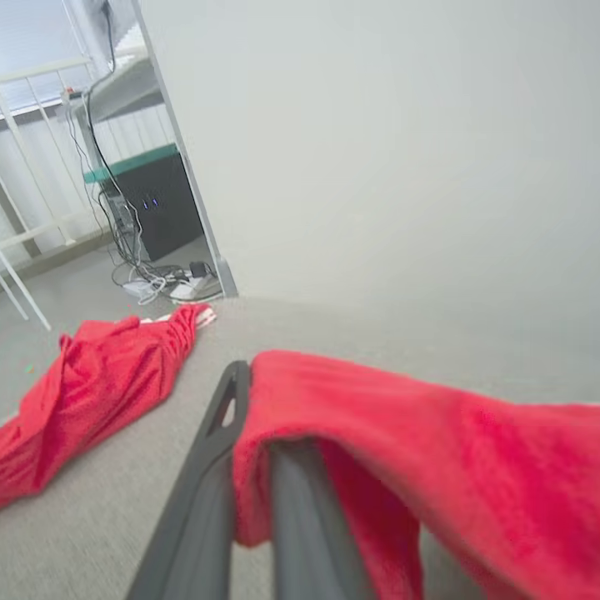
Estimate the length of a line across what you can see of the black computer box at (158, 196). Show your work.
True size: about 45.3 cm
Edge pixels: (146, 163), (178, 247)
Size in the image = sqrt((178 - 146)^2 + (247 - 163)^2) = 90 px
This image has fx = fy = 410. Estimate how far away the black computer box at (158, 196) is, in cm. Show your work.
Distance = focal length * true size / size in the image = 410 * 45.3 / 90 = 206.4 cm
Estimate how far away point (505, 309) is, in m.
0.607
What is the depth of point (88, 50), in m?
2.586
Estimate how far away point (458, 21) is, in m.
0.466
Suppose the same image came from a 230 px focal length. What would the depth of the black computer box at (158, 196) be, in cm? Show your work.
Distance = focal length * true size / size in the image = 230 * 45.3 / 90 = 115.8 cm
